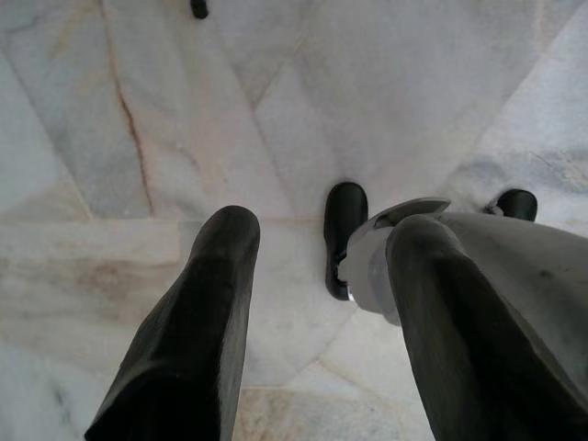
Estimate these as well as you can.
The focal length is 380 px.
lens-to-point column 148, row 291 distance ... 0.67 meters
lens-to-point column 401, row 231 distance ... 0.10 meters
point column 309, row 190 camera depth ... 0.63 meters
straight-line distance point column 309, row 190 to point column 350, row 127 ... 0.12 meters
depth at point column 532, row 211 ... 0.62 meters
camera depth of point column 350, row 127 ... 0.61 meters
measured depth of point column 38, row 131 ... 0.62 meters
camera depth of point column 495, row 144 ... 0.61 meters
